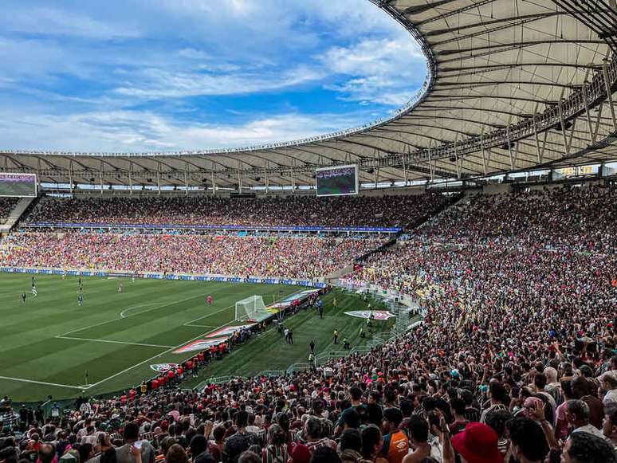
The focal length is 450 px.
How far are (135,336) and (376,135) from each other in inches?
1156

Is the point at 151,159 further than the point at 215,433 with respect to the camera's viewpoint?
Yes

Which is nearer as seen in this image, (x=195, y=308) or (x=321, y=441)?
(x=321, y=441)

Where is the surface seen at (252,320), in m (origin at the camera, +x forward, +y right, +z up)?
(29.84, -3.69, -5.86)

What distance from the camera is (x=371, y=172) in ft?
174

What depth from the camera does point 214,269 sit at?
53125mm

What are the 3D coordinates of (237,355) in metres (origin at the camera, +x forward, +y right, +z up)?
(23.97, -3.72, -6.52)

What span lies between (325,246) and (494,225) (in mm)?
19750

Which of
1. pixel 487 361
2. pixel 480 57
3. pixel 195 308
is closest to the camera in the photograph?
pixel 487 361

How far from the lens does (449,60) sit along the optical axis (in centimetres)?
2423

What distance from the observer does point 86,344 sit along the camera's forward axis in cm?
2544

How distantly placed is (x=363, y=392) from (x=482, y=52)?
19274 mm

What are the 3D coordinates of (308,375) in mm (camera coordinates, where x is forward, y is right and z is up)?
(16844, -15, -5347)

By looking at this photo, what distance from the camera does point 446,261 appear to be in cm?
4109

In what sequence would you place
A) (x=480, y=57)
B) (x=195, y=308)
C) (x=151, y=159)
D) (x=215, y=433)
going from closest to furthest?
(x=215, y=433) < (x=480, y=57) < (x=195, y=308) < (x=151, y=159)

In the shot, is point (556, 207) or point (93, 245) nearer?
point (556, 207)

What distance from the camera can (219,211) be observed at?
7231 centimetres

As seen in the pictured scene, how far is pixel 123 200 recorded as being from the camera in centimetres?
7975

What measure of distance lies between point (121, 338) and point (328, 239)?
116 ft

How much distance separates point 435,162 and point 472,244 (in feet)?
35.6

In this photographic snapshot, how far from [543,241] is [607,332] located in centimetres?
2809

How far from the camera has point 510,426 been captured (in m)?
3.56

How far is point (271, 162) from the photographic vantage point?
60938 millimetres
